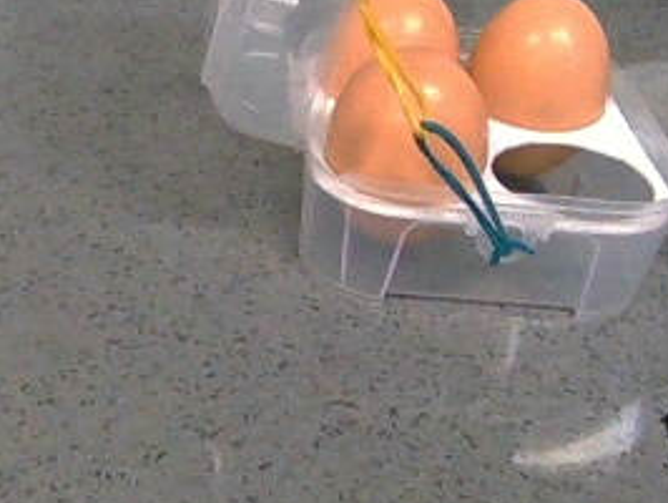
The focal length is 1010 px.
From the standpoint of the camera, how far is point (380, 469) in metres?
0.229

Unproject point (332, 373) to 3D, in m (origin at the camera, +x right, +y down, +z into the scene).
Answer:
(-0.001, 0.030, 0.251)

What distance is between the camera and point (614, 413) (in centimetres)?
25.6

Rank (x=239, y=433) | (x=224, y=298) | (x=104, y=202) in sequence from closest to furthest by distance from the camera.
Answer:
(x=239, y=433) < (x=224, y=298) < (x=104, y=202)

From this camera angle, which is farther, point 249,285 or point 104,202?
point 104,202

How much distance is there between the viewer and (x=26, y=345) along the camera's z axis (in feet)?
0.795

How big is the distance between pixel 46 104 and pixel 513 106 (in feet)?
0.517

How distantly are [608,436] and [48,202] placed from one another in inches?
6.49

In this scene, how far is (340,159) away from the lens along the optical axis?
267 mm

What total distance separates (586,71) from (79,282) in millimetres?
158

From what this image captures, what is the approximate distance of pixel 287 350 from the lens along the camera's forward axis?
10.06 inches

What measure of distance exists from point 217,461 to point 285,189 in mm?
113

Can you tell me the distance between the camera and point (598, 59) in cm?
30.7

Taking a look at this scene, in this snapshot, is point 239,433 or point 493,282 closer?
point 239,433

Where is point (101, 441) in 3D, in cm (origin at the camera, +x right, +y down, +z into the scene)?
(-5.2, 4.2, 22.2)

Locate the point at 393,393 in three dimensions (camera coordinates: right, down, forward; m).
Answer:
(0.013, 0.034, 0.249)

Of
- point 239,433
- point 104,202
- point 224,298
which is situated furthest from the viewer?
point 104,202

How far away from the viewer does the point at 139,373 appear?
24.0 cm

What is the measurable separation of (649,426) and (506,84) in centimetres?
10.5

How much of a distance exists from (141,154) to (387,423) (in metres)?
0.130

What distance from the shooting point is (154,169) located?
315 mm

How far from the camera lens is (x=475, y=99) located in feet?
0.883
